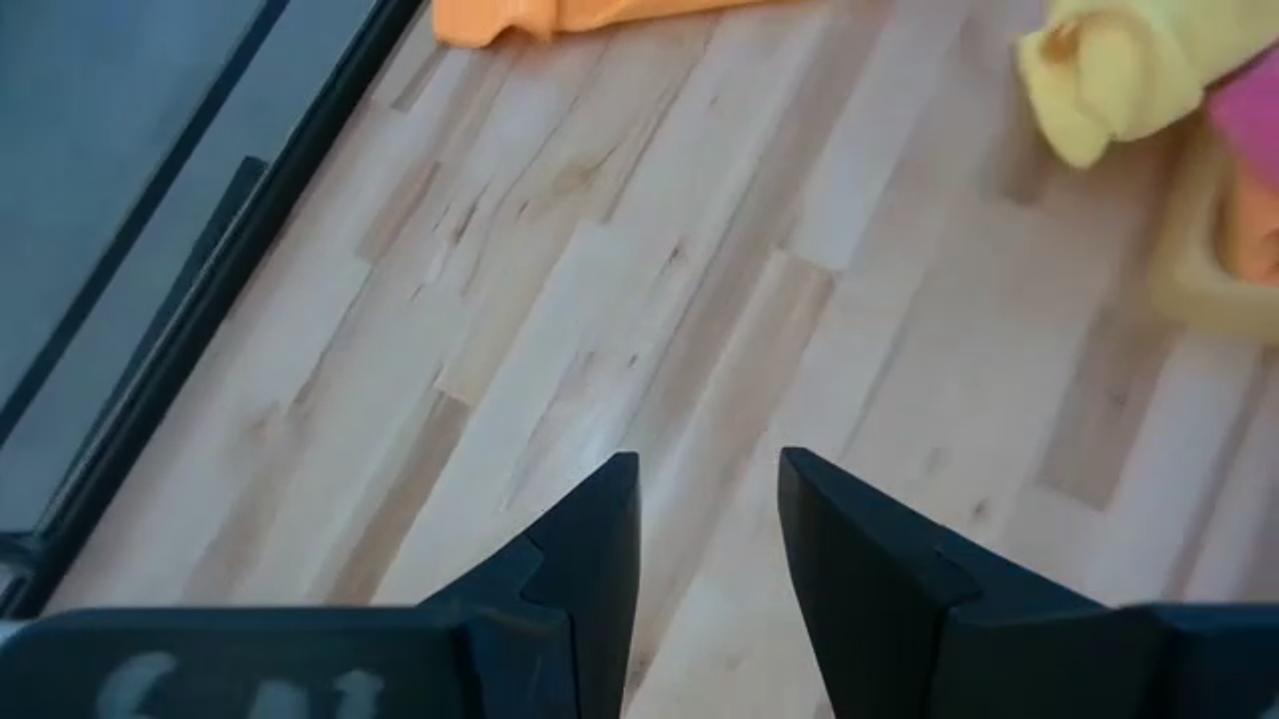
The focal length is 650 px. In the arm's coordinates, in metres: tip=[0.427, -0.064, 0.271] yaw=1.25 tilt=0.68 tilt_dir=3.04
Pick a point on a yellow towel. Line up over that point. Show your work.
Yellow towel: at (1122, 60)
Spot straight below the gripper: (751, 546)
Offset right in the picture: about 0.186 m
Offset up in the picture: about 0.212 m
Picture right, in the arm's axes = (cos(yaw), sin(yaw)) = (cos(1.25), sin(1.25)) = (0.315, 0.949)
Picture up, in the arm's axes = (-sin(yaw), cos(yaw)) = (-0.949, 0.315)
Move = offset right * picture right + offset up * picture up = 0.186 * (0.315, 0.949) + 0.212 * (-0.949, 0.315) = (-0.143, 0.243) m
Goal = tip + move = (0.427, -0.064) + (-0.143, 0.243) = (0.284, 0.179) m
Length of the move = sqrt((-0.143)^2 + 0.243^2) = 0.282 m
Lined up before moving (within 0.02 m)? 0.282 >= 0.02, so no
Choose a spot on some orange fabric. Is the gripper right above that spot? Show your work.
Orange fabric: at (1250, 242)
Spot straight below the gripper: (751, 546)
Offset right in the picture: about 0.246 m
Offset up in the picture: about 0.134 m
Picture right, in the arm's axes = (cos(yaw), sin(yaw)) = (cos(1.25), sin(1.25)) = (0.315, 0.949)
Picture up, in the arm's axes = (-sin(yaw), cos(yaw)) = (-0.949, 0.315)
Move = offset right * picture right + offset up * picture up = 0.246 * (0.315, 0.949) + 0.134 * (-0.949, 0.315) = (-0.050, 0.276) m
Goal = tip + move = (0.427, -0.064) + (-0.050, 0.276) = (0.377, 0.212) m
Length of the move = sqrt((-0.050)^2 + 0.276^2) = 0.280 m
Lined up (within 0.02 m)? 0.280 >= 0.02, so no
